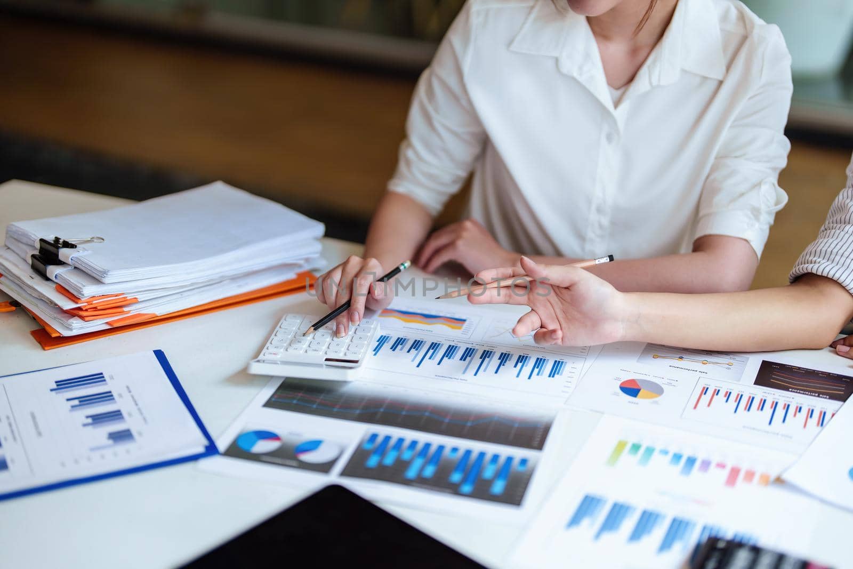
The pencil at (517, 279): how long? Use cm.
15
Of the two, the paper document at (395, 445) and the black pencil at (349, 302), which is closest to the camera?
paper document
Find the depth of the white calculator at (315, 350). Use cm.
103
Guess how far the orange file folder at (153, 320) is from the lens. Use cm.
110
